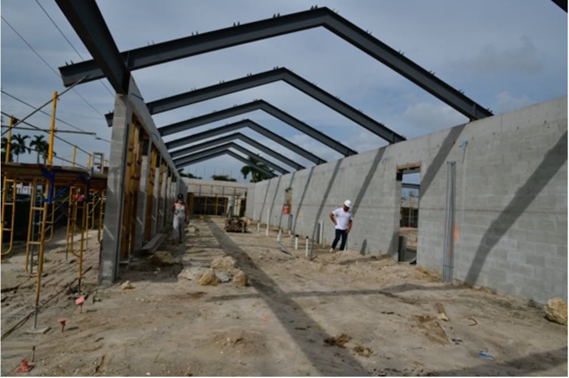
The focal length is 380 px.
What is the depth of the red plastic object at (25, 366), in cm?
364.5
